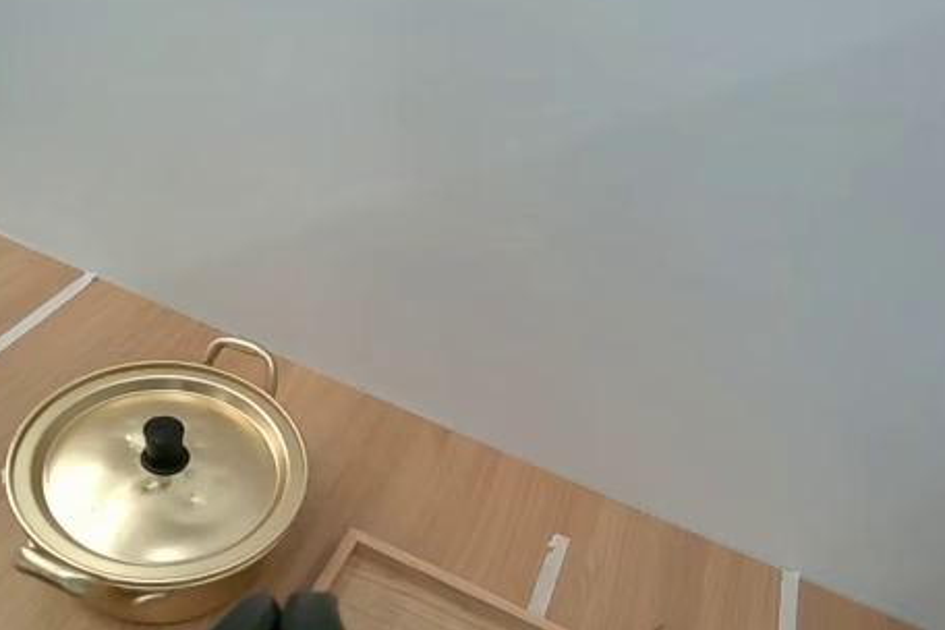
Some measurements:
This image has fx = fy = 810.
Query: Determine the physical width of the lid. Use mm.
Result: 167 mm
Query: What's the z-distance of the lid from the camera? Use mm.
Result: 458 mm
